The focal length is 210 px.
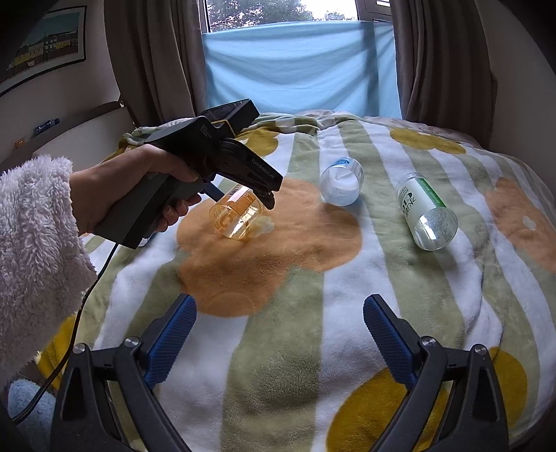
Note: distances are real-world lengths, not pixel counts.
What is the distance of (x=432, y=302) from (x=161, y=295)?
296mm

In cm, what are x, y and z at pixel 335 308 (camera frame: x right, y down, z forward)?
(5.2, 6.4, 18.1)

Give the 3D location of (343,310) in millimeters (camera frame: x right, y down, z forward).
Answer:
(58, 65, 177)

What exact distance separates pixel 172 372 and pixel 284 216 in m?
0.249

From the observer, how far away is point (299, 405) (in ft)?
0.427

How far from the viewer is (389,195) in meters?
0.330

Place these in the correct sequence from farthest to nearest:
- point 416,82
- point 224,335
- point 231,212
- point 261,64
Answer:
point 261,64
point 416,82
point 231,212
point 224,335

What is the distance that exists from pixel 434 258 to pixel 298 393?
0.207 metres

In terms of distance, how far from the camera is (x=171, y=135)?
0.151m

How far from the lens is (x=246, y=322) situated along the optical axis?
188mm

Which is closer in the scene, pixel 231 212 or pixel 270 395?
pixel 270 395

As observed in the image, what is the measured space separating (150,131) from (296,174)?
2.373ft

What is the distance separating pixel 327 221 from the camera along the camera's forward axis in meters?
0.285

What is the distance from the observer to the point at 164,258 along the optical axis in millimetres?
274

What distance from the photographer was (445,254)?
0.202 metres

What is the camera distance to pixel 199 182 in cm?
20.0

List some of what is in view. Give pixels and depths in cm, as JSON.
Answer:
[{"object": "striped flower blanket", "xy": [278, 347], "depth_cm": 15.7}, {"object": "cup", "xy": [236, 215], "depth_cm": 27.9}]
